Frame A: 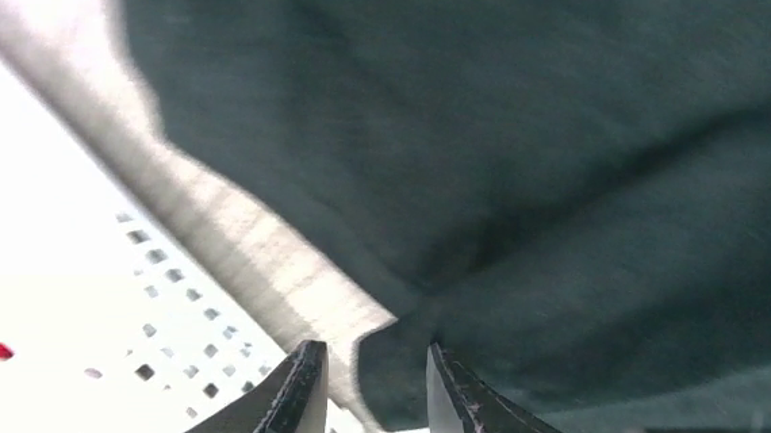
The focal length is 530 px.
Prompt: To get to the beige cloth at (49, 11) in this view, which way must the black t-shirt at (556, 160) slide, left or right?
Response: left

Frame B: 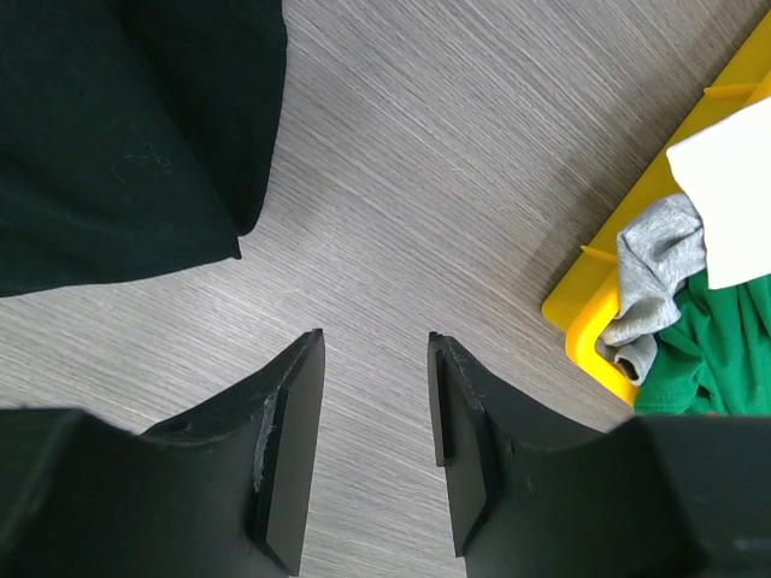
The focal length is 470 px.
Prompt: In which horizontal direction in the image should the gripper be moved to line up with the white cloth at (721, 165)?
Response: right

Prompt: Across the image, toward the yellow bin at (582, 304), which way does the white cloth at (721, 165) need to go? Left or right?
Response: left

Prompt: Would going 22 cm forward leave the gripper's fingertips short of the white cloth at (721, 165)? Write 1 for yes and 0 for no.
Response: 0

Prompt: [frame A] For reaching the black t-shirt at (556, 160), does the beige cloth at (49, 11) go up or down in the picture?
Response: down

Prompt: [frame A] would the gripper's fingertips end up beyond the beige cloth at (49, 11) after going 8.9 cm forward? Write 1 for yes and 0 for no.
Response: 0

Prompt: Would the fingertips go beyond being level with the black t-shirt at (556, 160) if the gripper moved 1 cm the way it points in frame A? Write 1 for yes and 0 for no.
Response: 0

